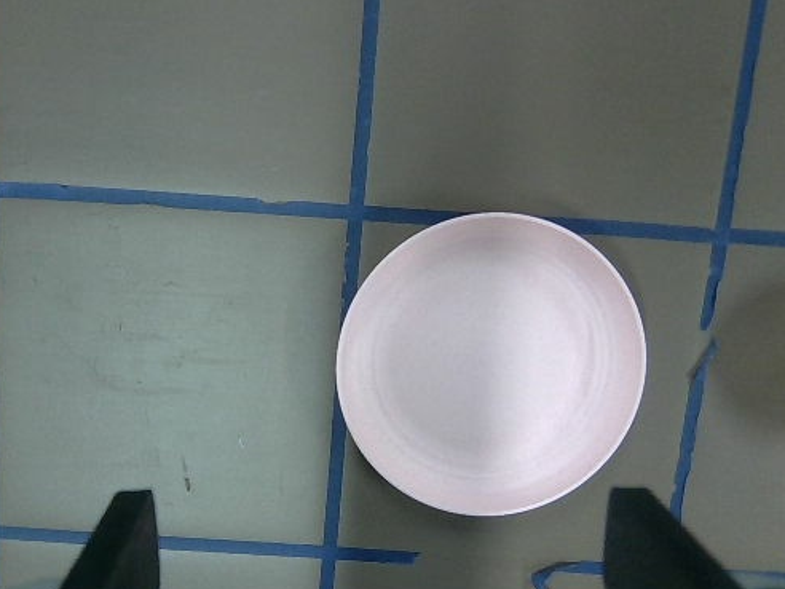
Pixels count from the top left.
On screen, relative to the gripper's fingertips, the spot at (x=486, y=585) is lower.
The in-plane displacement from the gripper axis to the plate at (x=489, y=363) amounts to 9 cm right and 5 cm down.
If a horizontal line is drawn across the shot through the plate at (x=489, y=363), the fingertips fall below it.
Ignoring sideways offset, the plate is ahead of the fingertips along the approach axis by 34 cm.
